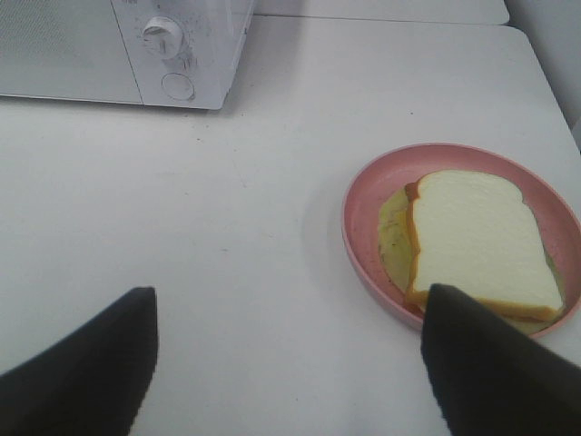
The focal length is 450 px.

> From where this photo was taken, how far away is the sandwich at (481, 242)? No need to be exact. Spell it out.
three hundred sixty-three millimetres
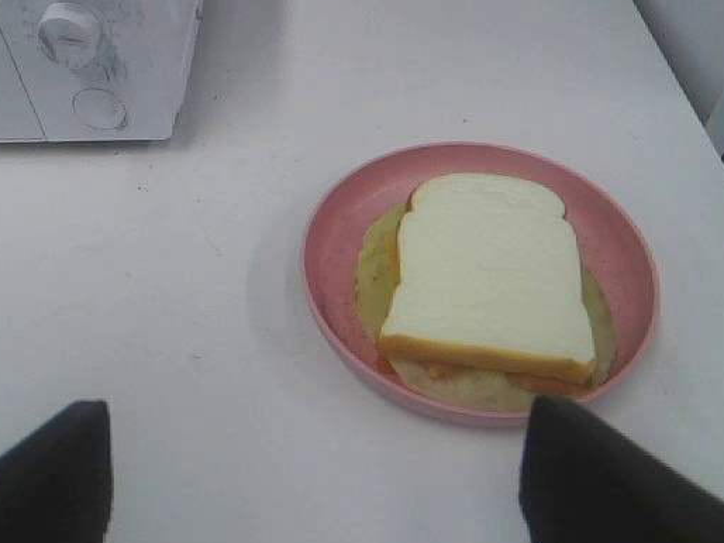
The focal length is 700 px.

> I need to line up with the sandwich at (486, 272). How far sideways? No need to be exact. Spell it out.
ninety-nine millimetres to the right
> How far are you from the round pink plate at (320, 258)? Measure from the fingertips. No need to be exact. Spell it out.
three hundred twenty-eight millimetres
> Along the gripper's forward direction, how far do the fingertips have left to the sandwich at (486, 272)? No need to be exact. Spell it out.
two hundred fifty-six millimetres
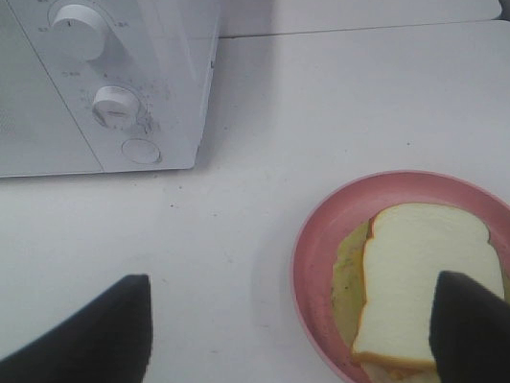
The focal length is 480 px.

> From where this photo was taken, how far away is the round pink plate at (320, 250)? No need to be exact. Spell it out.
four hundred twenty-two millimetres
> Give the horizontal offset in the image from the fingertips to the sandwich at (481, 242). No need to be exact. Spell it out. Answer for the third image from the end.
one hundred fifty-seven millimetres to the right
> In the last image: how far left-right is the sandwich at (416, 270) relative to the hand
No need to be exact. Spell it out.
ninety-eight millimetres to the right
